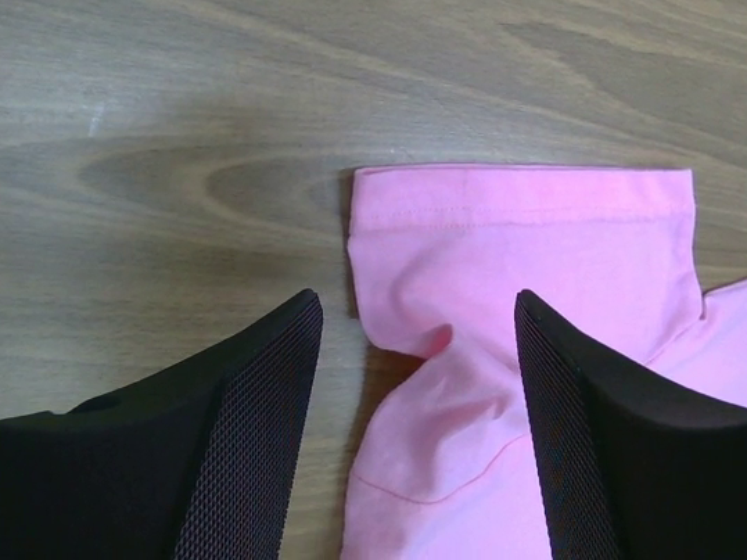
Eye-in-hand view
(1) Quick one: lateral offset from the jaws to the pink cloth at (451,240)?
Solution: right: 1.1 cm
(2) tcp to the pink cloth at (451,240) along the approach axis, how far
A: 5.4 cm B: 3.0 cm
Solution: A
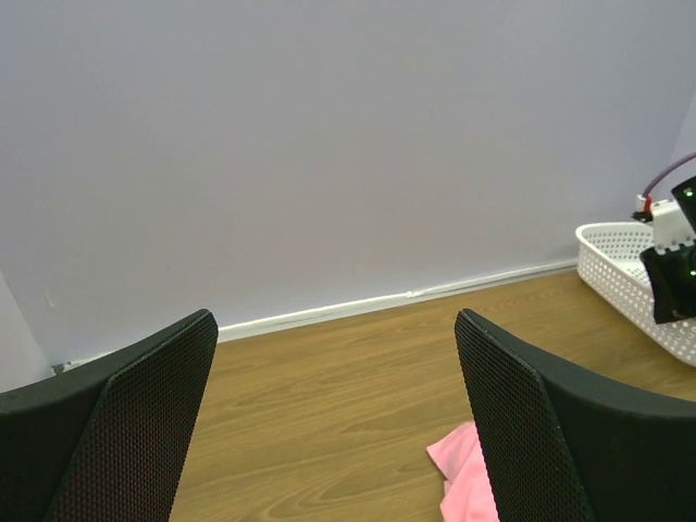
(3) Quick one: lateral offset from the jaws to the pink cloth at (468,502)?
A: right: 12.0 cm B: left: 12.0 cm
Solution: A
